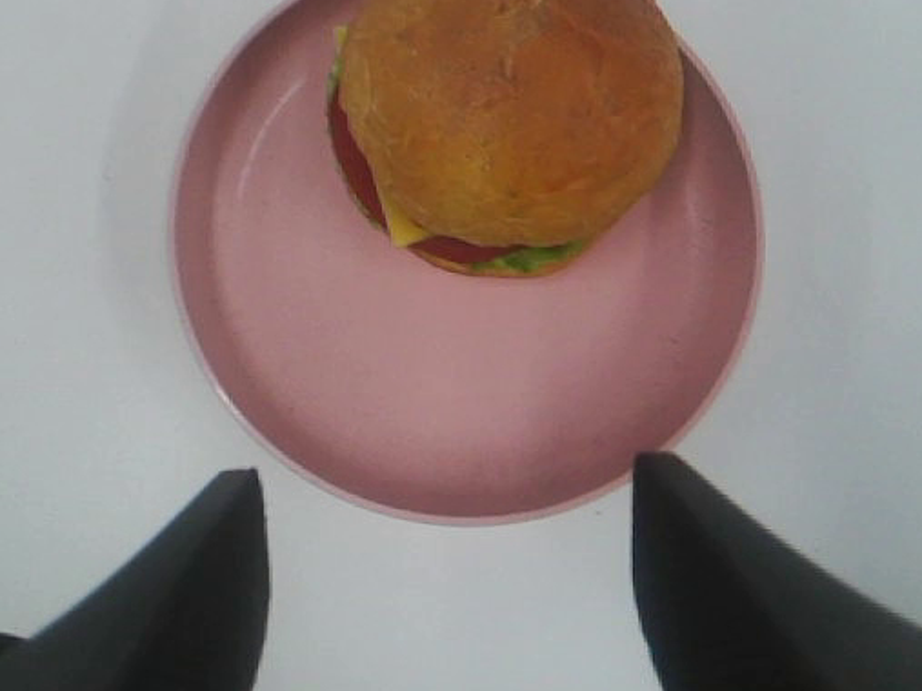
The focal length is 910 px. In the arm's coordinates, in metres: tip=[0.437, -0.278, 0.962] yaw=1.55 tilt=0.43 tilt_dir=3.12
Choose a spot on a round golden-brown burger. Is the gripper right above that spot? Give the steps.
Round golden-brown burger: pixel (508, 88)
Where the gripper would land: (422, 408)
Error right in the image ≈ 0.022 m
Error up in the image ≈ 0.094 m
Image right, in the arm's axes = (cos(yaw), sin(yaw)) = (cos(1.55), sin(1.55)) = (0.021, 1.000)
Image up, in the arm's axes = (-sin(yaw), cos(yaw)) = (-1.000, 0.021)
Move = error right * image right + error up * image up = 0.022 * (0.021, 1.000) + 0.094 * (-1.000, 0.021) = (-0.094, 0.024) m
New position = tip + move = (0.437, -0.278) + (-0.094, 0.024) = (0.343, -0.254) m
Length of the move = sqrt((-0.094)^2 + 0.024^2) = 0.097 m
Lined up (within 0.02 m)? 0.097 >= 0.02, so no
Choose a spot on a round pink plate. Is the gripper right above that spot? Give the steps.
Round pink plate: pixel (455, 411)
Where the gripper would land: (422, 408)
Error right in the image ≈ 0.012 m
Error up in the image ≈ -0.001 m
Image right, in the arm's axes = (cos(yaw), sin(yaw)) = (cos(1.55), sin(1.55)) = (0.021, 1.000)
Image up, in the arm's axes = (-sin(yaw), cos(yaw)) = (-1.000, 0.021)
Move = error right * image right + error up * image up = 0.012 * (0.021, 1.000) + (-0.001) * (-1.000, 0.021) = (0.001, 0.012) m
New position = tip + move = (0.437, -0.278) + (0.001, 0.012) = (0.438, -0.266) m
Length of the move = sqrt(0.001^2 + 0.012^2) = 0.012 m
Lined up (within 0.02 m)? 0.012 < 0.02, so yes
